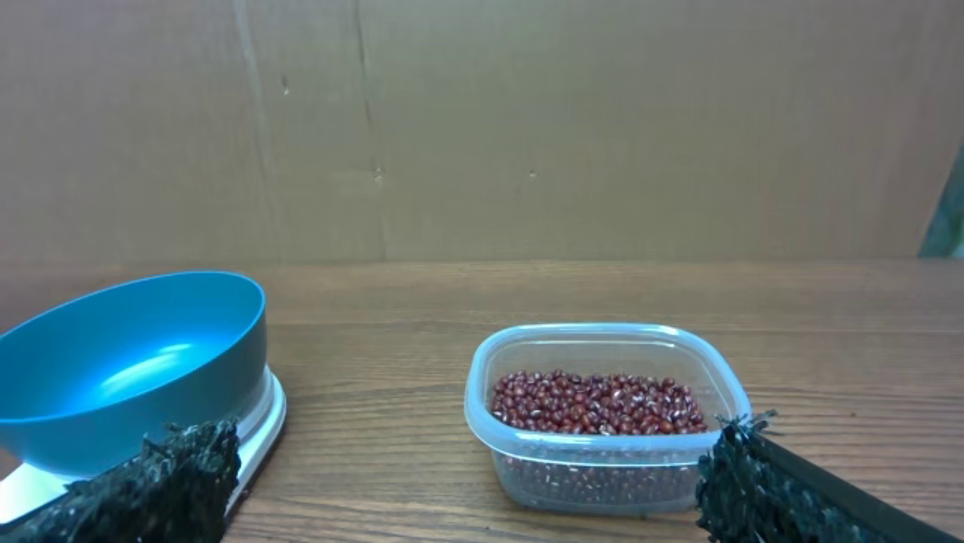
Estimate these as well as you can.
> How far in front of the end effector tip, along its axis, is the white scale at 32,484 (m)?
0.147 m
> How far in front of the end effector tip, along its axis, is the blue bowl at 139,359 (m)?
0.237 m
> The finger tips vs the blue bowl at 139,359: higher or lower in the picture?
Lower
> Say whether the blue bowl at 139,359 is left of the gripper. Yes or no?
Yes
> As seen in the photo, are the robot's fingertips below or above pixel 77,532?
Above
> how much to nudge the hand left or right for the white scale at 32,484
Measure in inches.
Left by 11.0 in
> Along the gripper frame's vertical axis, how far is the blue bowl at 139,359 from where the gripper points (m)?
Down by 0.147 m
